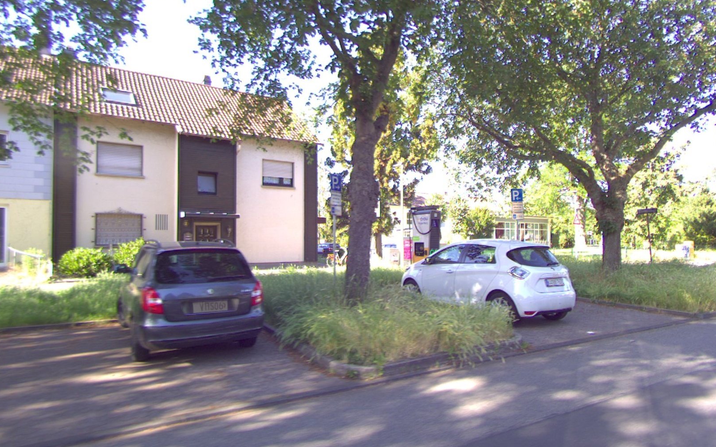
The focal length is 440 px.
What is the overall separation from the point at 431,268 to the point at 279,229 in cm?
1491

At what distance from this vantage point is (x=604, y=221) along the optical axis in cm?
1268

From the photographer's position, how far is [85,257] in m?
16.5

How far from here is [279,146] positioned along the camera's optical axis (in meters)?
23.4

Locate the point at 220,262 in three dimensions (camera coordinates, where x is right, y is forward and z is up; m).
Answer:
(-1.78, 5.63, -0.49)

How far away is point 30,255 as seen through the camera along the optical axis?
52.0 feet

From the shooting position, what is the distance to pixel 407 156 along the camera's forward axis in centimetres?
2207

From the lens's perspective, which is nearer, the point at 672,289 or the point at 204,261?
the point at 204,261

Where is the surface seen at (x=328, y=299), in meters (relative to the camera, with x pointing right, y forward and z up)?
(-0.52, 7.69, -1.28)

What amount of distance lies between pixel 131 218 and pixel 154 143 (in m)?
3.42

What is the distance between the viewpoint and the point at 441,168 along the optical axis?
18666 millimetres

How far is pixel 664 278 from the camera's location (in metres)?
11.0

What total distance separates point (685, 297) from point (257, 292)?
30.9ft

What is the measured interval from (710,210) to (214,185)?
135 ft

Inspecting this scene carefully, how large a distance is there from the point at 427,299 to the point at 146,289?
14.9 feet

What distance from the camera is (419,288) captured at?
864 cm

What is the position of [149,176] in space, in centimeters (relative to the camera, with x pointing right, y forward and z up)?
(-940, 1979, 202)

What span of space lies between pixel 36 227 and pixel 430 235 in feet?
51.5

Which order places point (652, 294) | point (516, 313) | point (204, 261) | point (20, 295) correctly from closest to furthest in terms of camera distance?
point (204, 261)
point (516, 313)
point (20, 295)
point (652, 294)

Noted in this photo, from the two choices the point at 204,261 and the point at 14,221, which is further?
the point at 14,221

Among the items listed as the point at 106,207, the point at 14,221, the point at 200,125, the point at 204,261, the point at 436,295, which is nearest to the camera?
the point at 204,261

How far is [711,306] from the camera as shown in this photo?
947 cm

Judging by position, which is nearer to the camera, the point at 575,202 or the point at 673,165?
the point at 673,165
